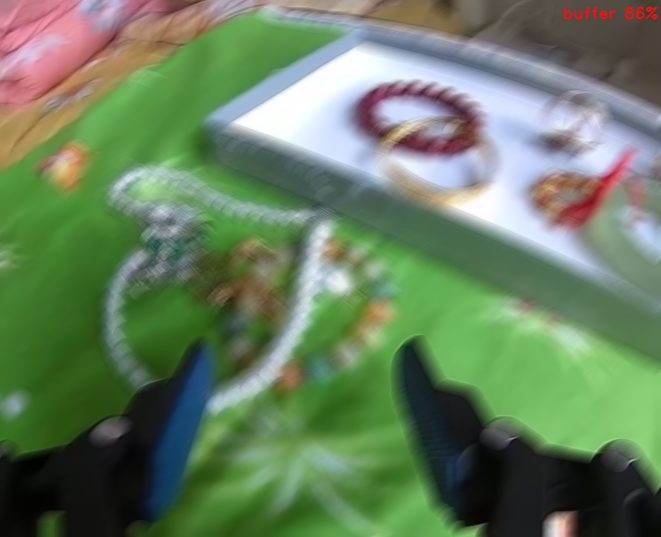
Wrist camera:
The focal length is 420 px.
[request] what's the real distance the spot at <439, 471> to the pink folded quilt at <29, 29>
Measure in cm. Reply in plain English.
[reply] Somewhere around 107.6 cm.
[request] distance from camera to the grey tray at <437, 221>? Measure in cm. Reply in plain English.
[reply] About 16.1 cm.
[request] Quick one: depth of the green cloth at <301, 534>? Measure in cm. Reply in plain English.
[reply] I'd say 11.2 cm.
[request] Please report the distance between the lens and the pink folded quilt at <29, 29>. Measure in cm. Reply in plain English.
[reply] 65.4 cm.
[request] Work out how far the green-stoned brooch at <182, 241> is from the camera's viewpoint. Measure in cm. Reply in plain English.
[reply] Roughly 17.8 cm from the viewpoint.
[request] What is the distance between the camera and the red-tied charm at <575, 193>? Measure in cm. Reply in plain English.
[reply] Roughly 20.3 cm.
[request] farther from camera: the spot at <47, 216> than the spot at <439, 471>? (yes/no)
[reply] Yes
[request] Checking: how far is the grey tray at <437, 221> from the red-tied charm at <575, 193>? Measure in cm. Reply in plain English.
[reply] About 10.5 cm.
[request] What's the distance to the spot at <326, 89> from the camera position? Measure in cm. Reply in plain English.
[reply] About 27.2 cm.
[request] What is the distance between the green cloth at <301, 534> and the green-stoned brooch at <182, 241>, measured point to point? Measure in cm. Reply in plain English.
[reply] 12.9 cm
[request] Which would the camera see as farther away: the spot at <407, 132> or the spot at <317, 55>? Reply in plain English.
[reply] The spot at <317, 55> sits farther back.
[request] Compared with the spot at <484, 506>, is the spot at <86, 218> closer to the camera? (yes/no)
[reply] No
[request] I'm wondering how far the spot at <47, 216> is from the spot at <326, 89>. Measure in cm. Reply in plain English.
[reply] Straight line: 20.2 cm.
